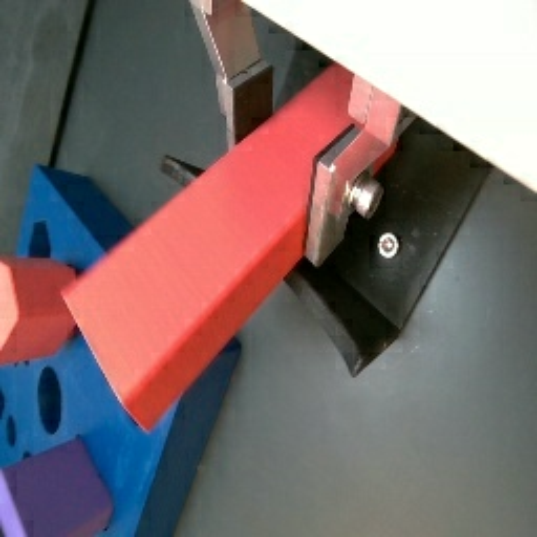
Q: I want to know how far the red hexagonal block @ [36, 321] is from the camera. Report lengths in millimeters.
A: Approximately 209 mm.
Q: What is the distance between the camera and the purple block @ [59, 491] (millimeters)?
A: Approximately 214 mm.
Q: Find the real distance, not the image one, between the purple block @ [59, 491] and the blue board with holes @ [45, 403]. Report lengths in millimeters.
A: Approximately 99 mm.
